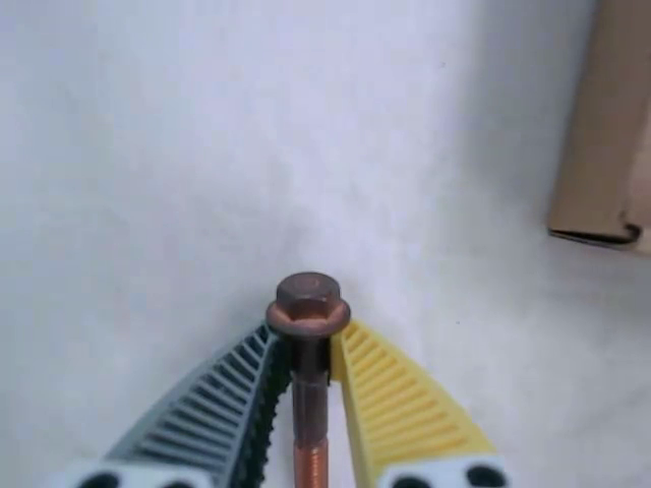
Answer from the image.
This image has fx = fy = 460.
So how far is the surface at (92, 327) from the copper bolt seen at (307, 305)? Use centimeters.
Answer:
About 7.8 centimeters
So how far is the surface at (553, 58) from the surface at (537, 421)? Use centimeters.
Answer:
About 11.0 centimeters
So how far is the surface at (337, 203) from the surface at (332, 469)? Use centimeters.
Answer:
About 8.1 centimeters
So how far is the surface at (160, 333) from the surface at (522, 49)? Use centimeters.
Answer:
About 14.2 centimeters
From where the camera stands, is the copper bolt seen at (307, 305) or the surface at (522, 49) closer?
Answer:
The copper bolt seen at (307, 305)
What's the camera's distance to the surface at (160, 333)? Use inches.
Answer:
About 5.6 inches
